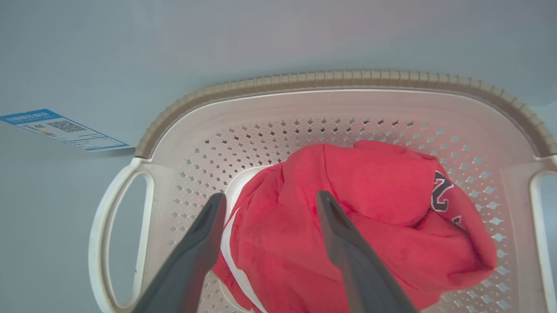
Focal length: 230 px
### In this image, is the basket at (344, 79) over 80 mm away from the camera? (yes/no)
Yes

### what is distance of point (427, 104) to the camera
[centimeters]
16.8 cm

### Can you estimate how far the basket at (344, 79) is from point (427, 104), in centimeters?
6.2 cm

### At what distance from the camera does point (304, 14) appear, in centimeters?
13.9 cm

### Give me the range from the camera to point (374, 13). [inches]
5.5 in

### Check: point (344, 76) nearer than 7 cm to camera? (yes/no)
No

